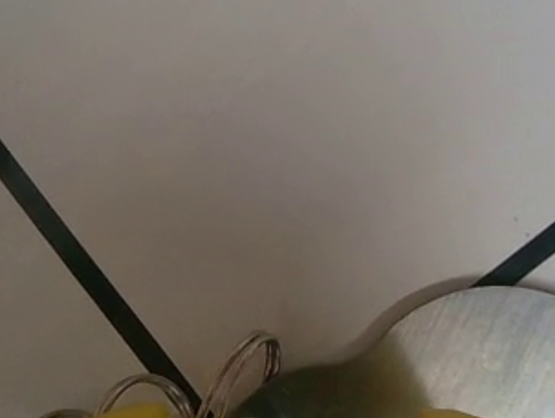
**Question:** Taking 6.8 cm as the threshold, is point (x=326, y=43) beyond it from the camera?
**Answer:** Yes.

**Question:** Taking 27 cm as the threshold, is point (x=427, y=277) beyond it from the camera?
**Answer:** No.

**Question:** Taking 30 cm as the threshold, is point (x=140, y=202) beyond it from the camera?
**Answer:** No.

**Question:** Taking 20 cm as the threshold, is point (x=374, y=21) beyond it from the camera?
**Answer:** No.

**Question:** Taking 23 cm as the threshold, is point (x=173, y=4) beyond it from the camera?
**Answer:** No.

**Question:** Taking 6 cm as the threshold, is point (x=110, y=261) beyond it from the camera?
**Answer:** Yes.

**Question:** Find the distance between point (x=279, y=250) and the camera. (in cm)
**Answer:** Depth: 11.5 cm.

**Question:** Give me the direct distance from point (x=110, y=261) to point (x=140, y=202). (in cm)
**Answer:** Close to 1.0 cm.

